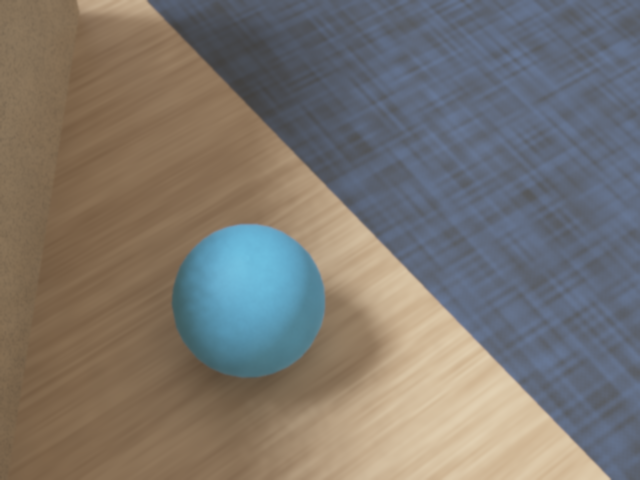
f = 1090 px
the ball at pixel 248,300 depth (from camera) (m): 0.377
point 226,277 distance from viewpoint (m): 0.380
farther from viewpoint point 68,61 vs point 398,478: point 68,61
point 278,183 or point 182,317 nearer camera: point 182,317
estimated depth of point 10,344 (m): 0.400
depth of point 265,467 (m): 0.399
